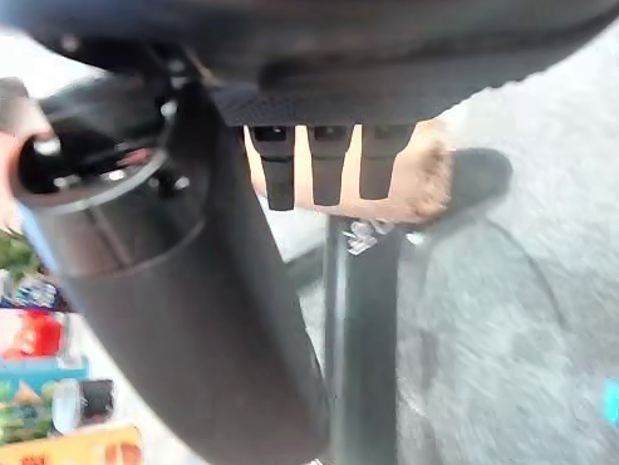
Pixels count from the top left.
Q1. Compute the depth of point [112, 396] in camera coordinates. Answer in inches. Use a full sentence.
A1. From the lens, point [112, 396] is about 21.9 inches away.

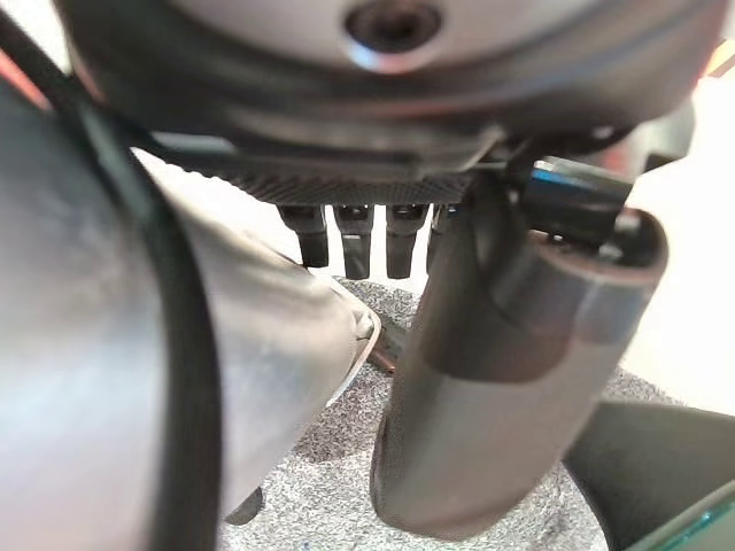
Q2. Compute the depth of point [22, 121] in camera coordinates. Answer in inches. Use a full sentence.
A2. From the lens, point [22, 121] is about 1.9 inches away.

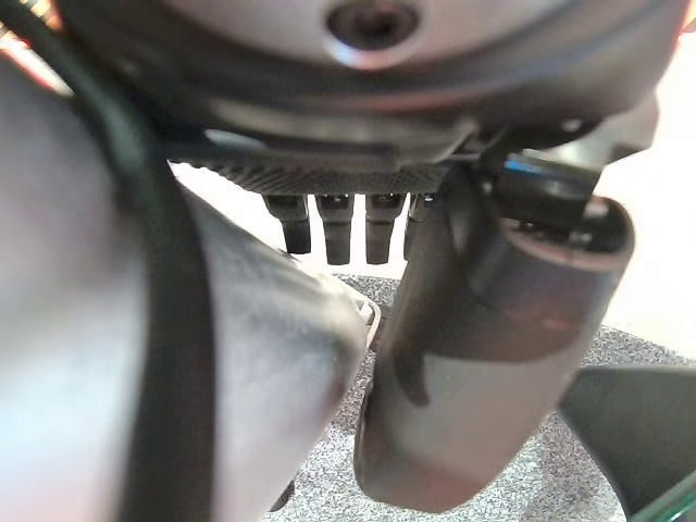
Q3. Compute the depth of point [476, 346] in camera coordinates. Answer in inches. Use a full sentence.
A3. From the lens, point [476, 346] is about 2.6 inches away.

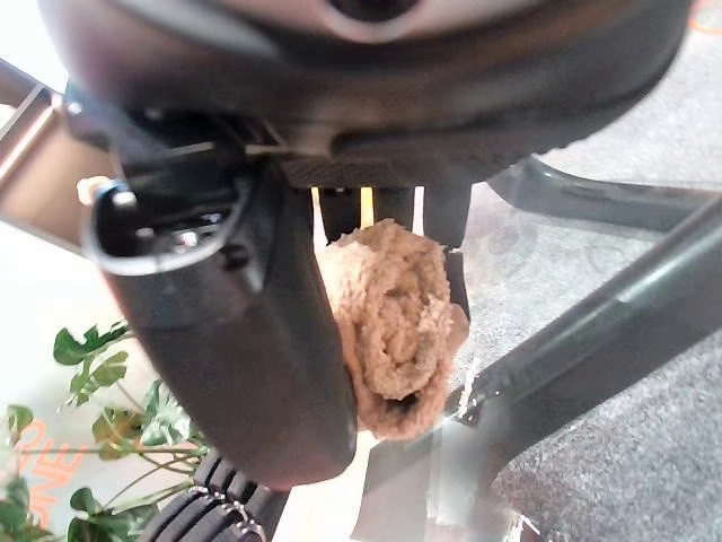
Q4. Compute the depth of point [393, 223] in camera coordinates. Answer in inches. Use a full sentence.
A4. From the lens, point [393, 223] is about 3.7 inches away.

